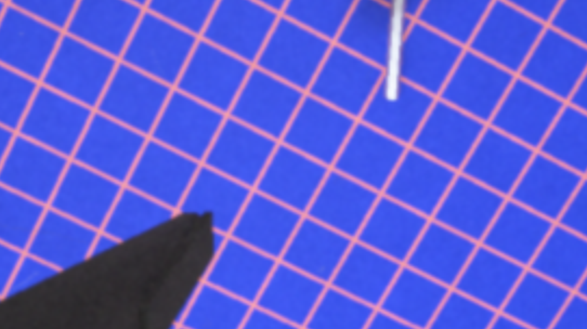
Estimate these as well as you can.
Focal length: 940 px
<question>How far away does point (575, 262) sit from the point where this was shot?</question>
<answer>22.8 cm.</answer>
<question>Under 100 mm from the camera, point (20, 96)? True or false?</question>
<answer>False</answer>
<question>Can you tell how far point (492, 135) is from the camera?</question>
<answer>I'd estimate 22.0 cm.</answer>
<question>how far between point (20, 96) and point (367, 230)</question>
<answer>It comes to 8.7 cm.</answer>
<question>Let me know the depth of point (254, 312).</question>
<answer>Roughly 24.1 cm from the viewpoint.</answer>
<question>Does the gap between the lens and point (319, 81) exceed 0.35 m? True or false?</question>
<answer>False</answer>
